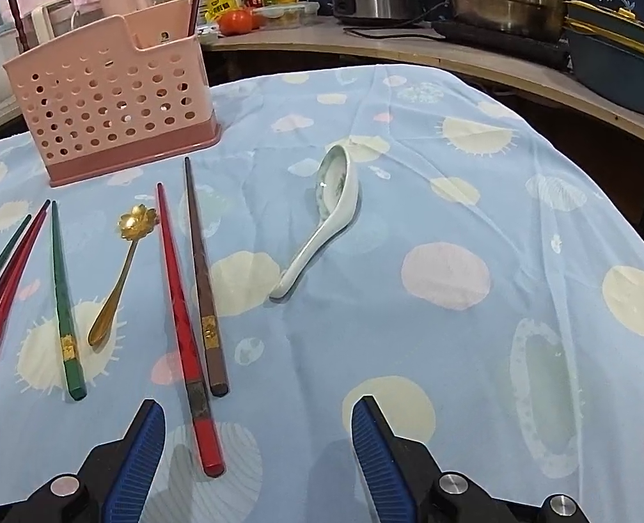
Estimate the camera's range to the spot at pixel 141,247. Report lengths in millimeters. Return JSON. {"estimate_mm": 231}
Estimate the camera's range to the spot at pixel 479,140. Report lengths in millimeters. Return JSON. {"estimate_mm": 307}
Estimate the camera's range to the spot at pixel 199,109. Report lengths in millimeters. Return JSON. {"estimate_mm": 331}
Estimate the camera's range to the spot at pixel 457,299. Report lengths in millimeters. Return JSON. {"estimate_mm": 178}
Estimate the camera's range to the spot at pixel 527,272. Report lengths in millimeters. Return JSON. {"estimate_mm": 187}
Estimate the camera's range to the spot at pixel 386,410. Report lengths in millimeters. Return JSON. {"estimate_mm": 136}
